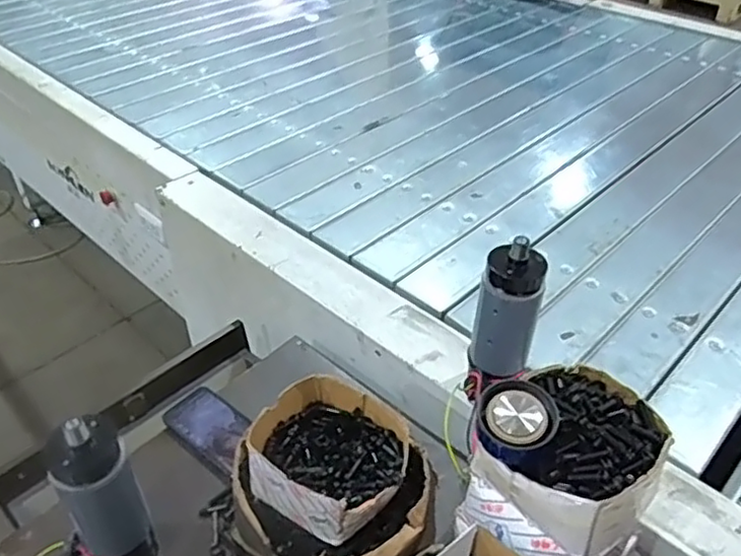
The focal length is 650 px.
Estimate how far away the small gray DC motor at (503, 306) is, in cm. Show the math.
Edges: (525, 236), (489, 376)
Actual size parallel to the image plane ~ 17.6 cm
Size in pixels = sqrt((525 - 489)**2 + (376 - 236)**2) = 145 px
Distance = focal length * actual size / size in pixels = 650 * 17.6 / 145 = 78.9 cm
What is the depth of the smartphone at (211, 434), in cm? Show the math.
Edges: (162, 415), (230, 474)
Actual size parallel to the image plane ~ 12.5 cm
Size in pixels = sqrt((230 - 162)**2 + (474 - 415)**2) = 90 px
Distance = focal length * actual size / size in pixels = 650 * 12.5 / 90 = 90.3 cm
